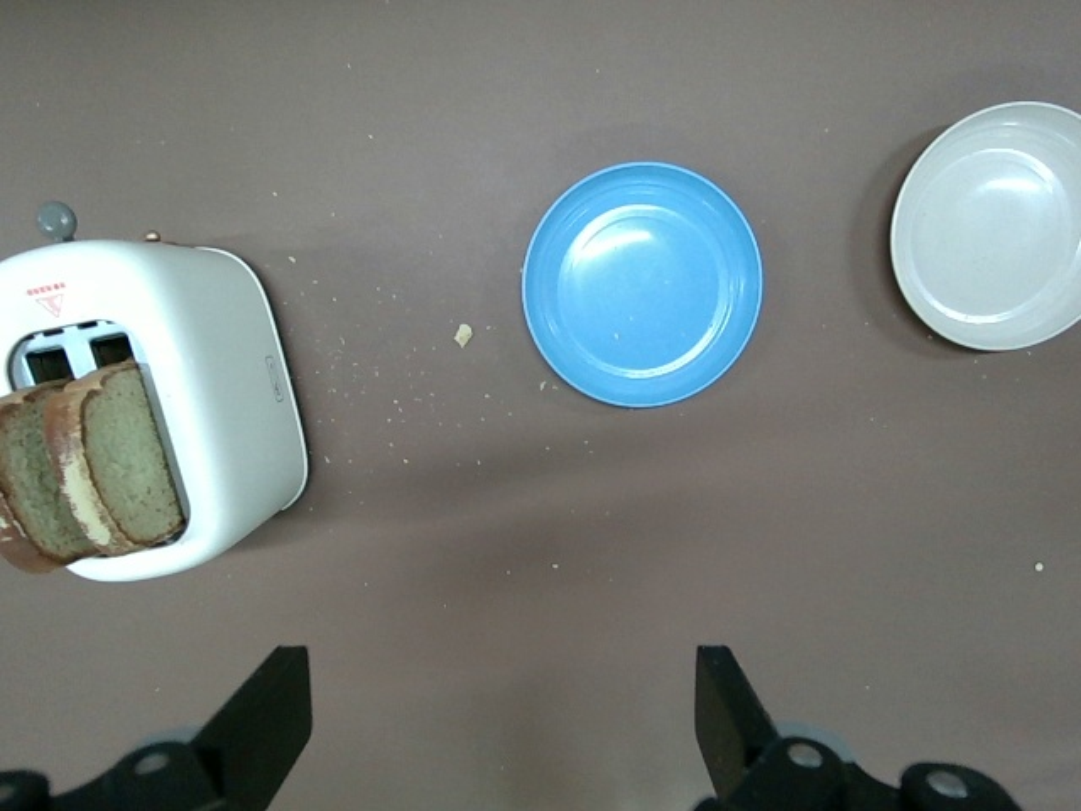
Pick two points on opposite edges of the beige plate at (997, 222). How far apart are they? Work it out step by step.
Actual size: about 19.6 cm
Opposite edges: (984, 108), (984, 350)
Size in pixels = 350 - 108 = 242 px
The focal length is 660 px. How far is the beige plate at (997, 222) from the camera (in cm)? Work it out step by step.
Depth = focal length * actual size / size in pixels = 660 * 19.6 / 242 = 53.5 cm
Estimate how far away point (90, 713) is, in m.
0.622
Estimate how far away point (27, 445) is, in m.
0.369
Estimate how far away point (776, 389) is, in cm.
57.8
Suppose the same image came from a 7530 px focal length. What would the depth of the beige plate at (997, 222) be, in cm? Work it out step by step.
Depth = focal length * actual size / size in pixels = 7530 * 19.6 / 242 = 609.9 cm
